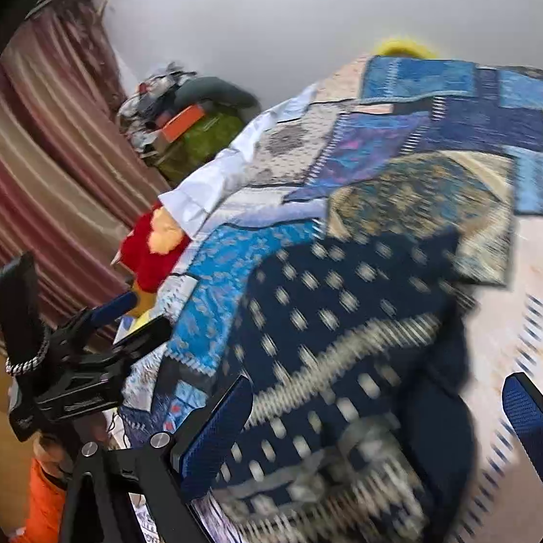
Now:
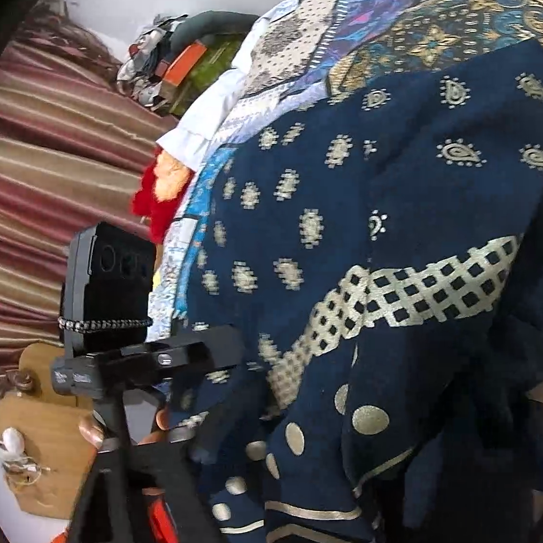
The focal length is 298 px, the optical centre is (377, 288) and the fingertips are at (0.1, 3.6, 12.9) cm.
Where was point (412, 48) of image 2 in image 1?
[391, 197]
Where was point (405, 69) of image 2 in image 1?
[387, 214]
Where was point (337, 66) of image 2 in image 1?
[337, 193]
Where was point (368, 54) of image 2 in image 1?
[362, 192]
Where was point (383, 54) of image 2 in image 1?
[372, 196]
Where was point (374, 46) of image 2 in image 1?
[366, 187]
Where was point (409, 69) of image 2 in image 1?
[388, 212]
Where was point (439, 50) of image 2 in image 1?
[408, 203]
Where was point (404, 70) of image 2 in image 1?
[385, 212]
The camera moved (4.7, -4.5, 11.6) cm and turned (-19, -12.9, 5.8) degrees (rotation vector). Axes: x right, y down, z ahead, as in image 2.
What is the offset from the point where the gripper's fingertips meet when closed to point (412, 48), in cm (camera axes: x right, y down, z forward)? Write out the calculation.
Match in image 1: (391, 197)
Lens distortion: too large to triangulate
Depth by eye: about 15.9 cm
Right of the camera: about 2.5 cm
Down from the camera: about -17.0 cm
From the fingertips = (right, down, depth) - fingertips = (2.5, -17.0, 15.9) - (0.1, 3.6, 12.9) = (2.4, -20.6, 3.0) cm
If I closed now, would that point be between the fingertips? no
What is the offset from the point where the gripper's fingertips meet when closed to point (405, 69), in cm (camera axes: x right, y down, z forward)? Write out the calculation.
Match in image 1: (387, 214)
Lens distortion: too large to triangulate
Depth by eye: about 16.4 cm
Right of the camera: about 2.0 cm
Down from the camera: about -15.1 cm
From the fingertips = (right, down, depth) - fingertips = (2.0, -15.1, 16.4) - (0.1, 3.6, 12.9) = (1.9, -18.7, 3.5) cm
If I closed now, would that point be between the fingertips? no
